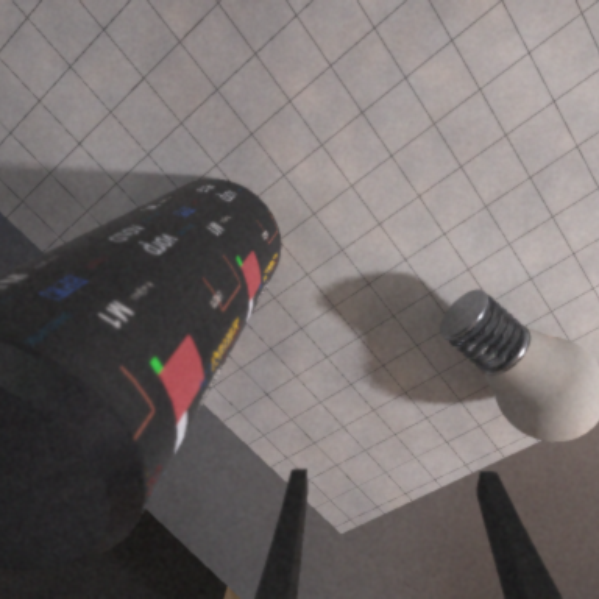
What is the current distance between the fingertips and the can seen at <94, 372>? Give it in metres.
Close to 0.069 m.
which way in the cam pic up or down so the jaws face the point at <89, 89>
Up, as the camera sees it.
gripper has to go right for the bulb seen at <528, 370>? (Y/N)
Y
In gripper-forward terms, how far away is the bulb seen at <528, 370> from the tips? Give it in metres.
0.068 m or so.
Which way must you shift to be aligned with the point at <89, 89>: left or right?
Left, no doubt.
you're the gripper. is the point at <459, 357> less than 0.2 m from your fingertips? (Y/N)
Y
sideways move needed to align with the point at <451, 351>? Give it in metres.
0.038 m right.
